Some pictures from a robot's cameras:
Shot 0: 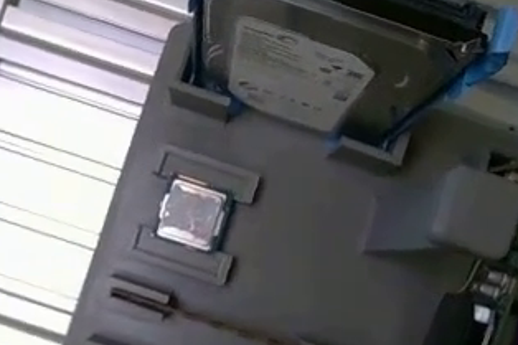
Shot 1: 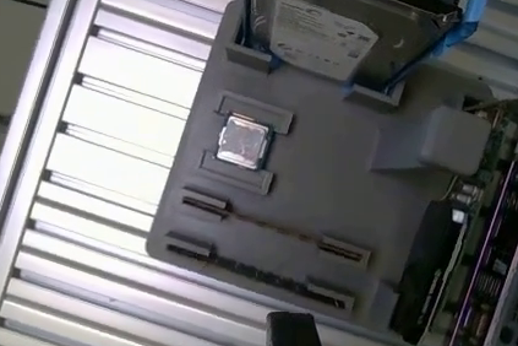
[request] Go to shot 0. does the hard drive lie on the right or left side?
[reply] right
